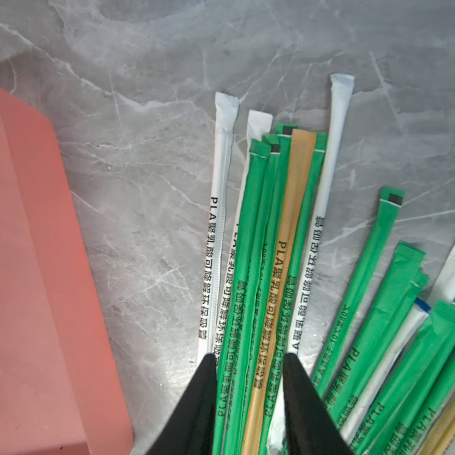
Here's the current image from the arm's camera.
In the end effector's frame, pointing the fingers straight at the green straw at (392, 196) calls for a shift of 84 mm to the right and 33 mm up.
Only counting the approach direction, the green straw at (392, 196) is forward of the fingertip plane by 81 mm.
